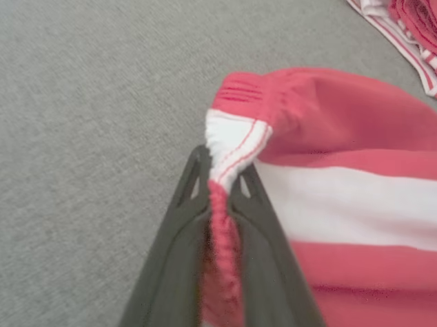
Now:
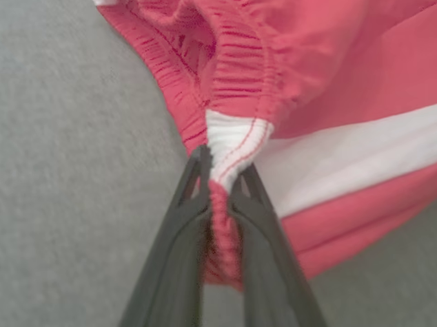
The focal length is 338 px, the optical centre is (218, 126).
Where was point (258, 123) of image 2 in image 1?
moved
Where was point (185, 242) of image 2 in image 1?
on the gripper
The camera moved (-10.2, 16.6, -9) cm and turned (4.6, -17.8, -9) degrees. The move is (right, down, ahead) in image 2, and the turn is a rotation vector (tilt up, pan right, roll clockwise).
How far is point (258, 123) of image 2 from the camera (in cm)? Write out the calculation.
In image 1: it moved, so can't triangulate
Estimated depth ≈ 10.0 cm
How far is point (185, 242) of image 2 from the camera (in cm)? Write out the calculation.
In image 1: it moves with the camera, so can't triangulate
Estimated depth ≈ 7.1 cm
